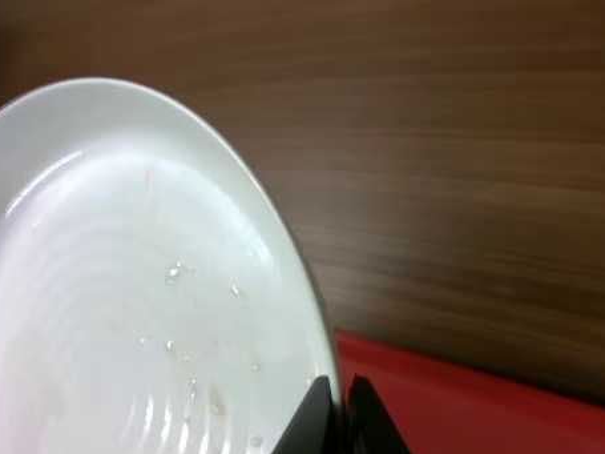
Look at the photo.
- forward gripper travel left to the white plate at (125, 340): 1.6 inches
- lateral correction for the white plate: left
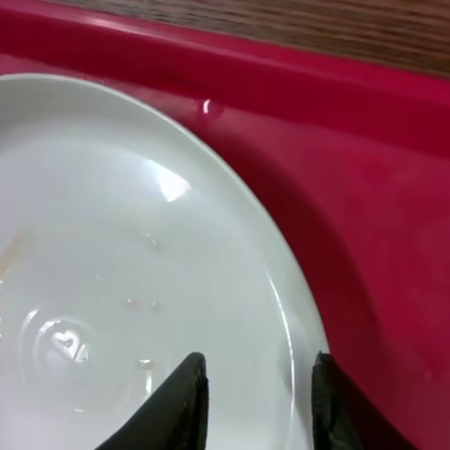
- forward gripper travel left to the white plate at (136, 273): 1.5 inches
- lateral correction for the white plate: left
